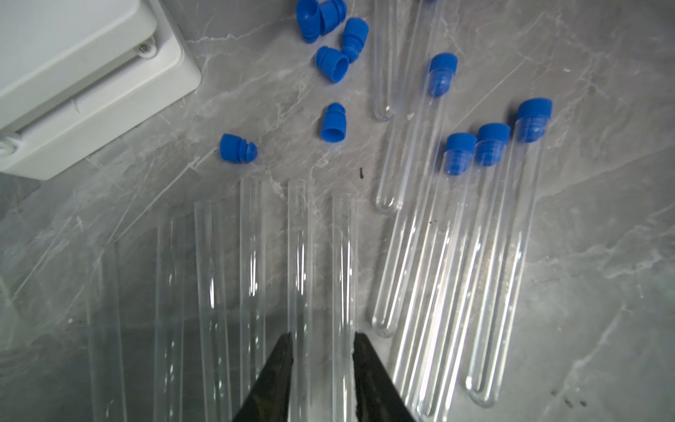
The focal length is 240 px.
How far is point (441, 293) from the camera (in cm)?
13.7
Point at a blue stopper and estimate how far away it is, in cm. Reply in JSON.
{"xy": [334, 126], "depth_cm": 14.4}
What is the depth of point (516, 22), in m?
0.155
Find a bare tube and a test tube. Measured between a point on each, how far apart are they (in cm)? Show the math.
Bare tube: pixel (169, 283), depth ≈ 15.3 cm
Test tube: pixel (502, 277), depth ≈ 13.5 cm
Offset in the image plane ≈ 20.3 cm
Depth offset = 15.3 − 13.5 = 1.8 cm
Total distance = √(offset in the image plane² + depth offset²) = √(20.3² + 1.8²) = 20.4 cm
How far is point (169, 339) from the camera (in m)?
0.148
